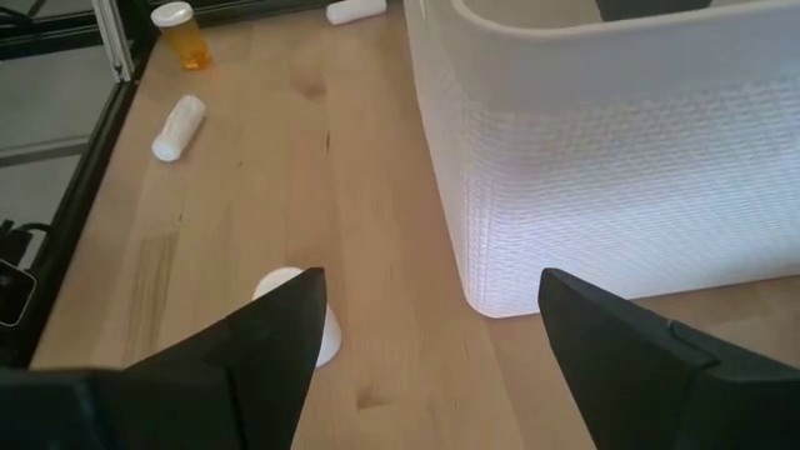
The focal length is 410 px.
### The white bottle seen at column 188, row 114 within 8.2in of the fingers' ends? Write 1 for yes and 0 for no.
0

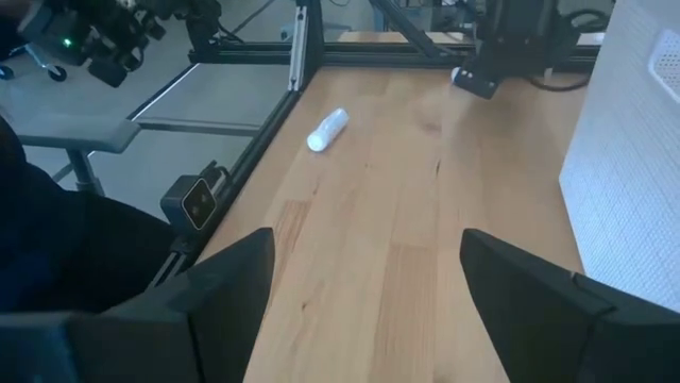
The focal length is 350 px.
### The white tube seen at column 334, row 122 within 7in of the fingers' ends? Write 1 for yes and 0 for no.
0

